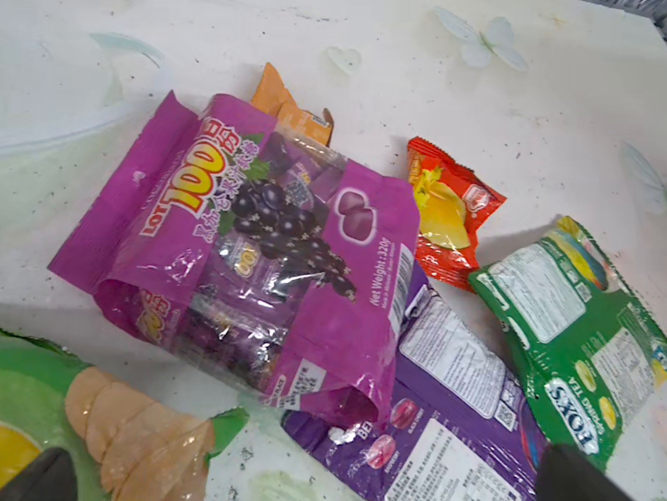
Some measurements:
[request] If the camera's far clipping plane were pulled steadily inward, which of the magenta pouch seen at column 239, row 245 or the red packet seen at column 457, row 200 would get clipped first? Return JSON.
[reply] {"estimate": "the red packet"}
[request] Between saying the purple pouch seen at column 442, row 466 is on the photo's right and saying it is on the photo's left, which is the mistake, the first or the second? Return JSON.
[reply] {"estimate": "the second"}
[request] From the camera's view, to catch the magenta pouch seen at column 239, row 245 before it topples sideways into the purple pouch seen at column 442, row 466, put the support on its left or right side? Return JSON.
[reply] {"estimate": "right"}
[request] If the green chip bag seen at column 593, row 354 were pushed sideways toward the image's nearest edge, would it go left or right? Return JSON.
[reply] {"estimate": "right"}
